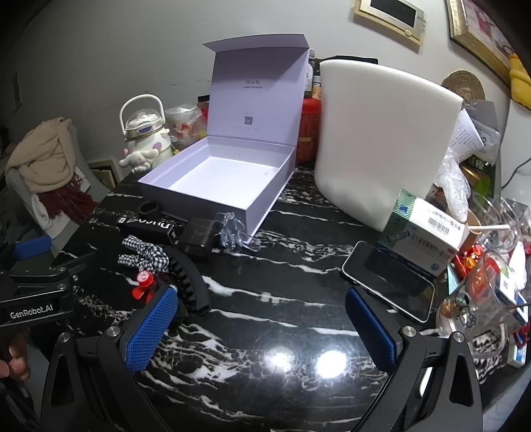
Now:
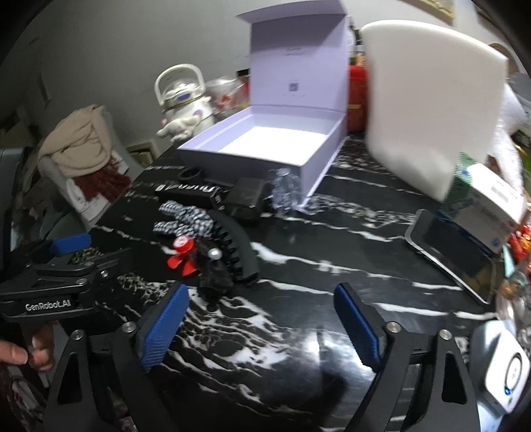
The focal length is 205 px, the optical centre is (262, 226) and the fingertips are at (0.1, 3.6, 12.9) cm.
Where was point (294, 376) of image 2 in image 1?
[244, 388]
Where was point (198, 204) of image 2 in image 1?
[157, 240]
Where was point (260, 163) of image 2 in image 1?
[210, 204]
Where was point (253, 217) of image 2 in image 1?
[204, 254]
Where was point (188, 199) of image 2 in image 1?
[147, 235]
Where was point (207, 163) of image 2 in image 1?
[164, 199]
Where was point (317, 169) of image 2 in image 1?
[264, 206]
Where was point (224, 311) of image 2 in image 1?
[183, 336]
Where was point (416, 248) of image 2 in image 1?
[351, 278]
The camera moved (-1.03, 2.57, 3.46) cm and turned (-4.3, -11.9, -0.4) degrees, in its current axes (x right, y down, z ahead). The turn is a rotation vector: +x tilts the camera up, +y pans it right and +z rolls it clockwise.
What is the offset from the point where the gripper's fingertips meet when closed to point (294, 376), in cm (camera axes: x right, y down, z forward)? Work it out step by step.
Match in image 1: (244, 388)
Lens distortion: too large to triangulate
Depth by eye ≈ 12.7 cm
Right of the camera ≈ 2.5 cm
Down from the camera ≈ 11.6 cm
Offset = (right, down, depth) - fingertips = (2.5, 11.6, 12.7) - (0.1, 3.6, 12.9) = (2.4, 8.0, -0.2) cm
Between the fingers? no
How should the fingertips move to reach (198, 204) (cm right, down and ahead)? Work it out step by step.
Match in image 1: (157, 240)
Lens distortion: small
Corrected for the turn = (157, 240) rotated by (4.3, 11.9, 0.4) degrees = (206, 224)
Disparity in y = 224 - 204 = 20 px
Pixels from centre = 224 - 226 = -2 px
Depth = (focal length * move down - pixels from centre * move ahead) / disparity = (205 * 2.57 - (-2) * 3.46) / 20 = (526.85 - (-6.92)) / 20 = 533.77 / 20 = 26.7 cm
Right of the camera ≈ -8.5 cm
Down from the camera ≈ -3.0 cm
Offset = (right, down, depth) - fingertips = (-8.5, -3.0, 26.7) - (0.1, 3.6, 12.9) = (-8.6, -6.6, 13.8) cm
Between the fingers? no
